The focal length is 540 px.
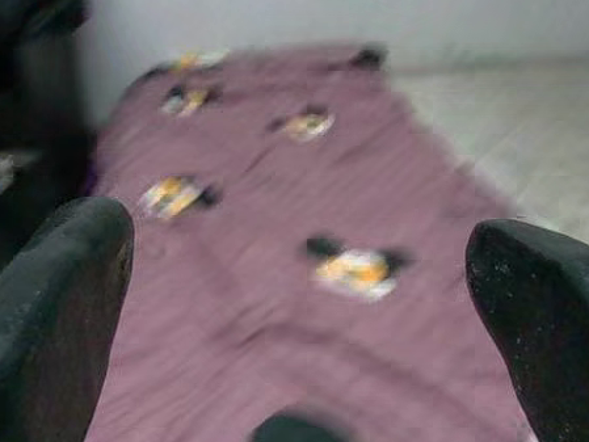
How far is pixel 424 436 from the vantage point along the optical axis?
0.48 meters

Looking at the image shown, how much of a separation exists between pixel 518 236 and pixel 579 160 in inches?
39.89

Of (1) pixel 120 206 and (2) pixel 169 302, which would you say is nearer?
(1) pixel 120 206

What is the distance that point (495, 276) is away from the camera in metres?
0.10

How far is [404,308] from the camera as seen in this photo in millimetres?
624

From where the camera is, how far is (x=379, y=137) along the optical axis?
39.54 inches

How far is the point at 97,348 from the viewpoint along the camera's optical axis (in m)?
0.08

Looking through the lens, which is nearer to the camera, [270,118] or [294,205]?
[294,205]

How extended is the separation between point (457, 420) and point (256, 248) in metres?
0.34

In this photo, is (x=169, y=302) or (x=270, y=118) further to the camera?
(x=270, y=118)

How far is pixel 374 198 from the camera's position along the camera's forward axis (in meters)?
0.83

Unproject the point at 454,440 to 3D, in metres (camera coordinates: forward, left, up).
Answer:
(0.480, -0.139, -0.191)

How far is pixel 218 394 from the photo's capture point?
0.53 metres

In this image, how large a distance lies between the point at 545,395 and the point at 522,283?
0.02 meters

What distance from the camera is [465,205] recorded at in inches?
31.72

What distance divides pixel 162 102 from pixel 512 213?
76.0 centimetres

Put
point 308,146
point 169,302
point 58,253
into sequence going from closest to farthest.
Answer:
point 58,253, point 169,302, point 308,146

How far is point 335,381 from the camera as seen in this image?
54.0 cm

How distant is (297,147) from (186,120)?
0.871 feet

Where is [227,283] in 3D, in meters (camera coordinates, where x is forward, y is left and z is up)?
(0.666, 0.084, -0.078)

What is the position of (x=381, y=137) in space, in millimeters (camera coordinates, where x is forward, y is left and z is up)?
(1004, -162, 159)

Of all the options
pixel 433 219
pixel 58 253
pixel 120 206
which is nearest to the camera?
pixel 58 253

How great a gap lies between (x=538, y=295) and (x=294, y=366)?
49.7 cm
